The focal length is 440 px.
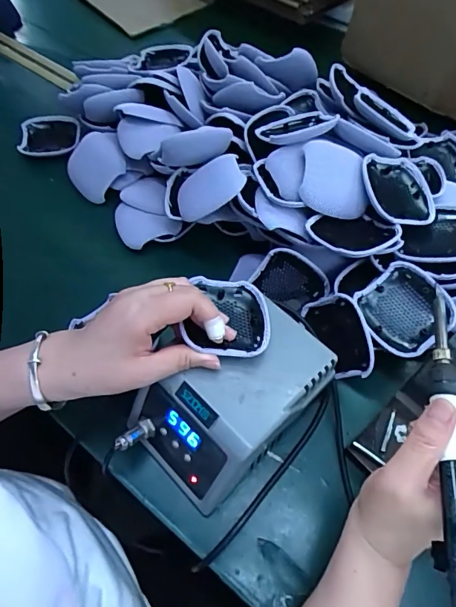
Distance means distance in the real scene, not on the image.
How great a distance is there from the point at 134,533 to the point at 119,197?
407 mm

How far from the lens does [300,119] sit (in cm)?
50.5

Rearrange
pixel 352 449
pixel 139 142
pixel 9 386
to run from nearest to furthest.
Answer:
pixel 9 386
pixel 352 449
pixel 139 142

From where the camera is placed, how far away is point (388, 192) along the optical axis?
0.46 metres

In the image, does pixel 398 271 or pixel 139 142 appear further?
pixel 139 142

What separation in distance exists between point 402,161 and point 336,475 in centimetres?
32.6

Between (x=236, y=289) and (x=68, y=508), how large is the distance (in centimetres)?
28.3

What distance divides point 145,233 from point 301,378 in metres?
0.27

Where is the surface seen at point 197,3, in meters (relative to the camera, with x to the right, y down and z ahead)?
(-0.060, -0.580, 0.843)

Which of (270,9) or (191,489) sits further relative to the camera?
(270,9)

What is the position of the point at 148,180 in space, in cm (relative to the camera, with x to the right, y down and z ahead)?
(-10.0, -15.5, 55.1)

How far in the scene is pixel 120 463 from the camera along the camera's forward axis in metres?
0.41

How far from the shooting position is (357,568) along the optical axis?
299 mm

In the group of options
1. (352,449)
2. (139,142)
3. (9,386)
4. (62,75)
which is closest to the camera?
(9,386)

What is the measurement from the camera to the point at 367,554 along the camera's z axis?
0.30 m

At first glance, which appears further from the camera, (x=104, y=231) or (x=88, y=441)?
(x=104, y=231)

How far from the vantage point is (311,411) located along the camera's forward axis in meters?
0.43

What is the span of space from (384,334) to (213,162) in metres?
0.26

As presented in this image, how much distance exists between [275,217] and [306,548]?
0.993 ft

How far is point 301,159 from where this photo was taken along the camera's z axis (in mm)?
446

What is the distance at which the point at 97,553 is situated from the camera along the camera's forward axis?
1.400 ft

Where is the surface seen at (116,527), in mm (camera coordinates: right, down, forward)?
(-132, 266, 517)

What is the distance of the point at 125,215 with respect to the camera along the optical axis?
0.53 meters
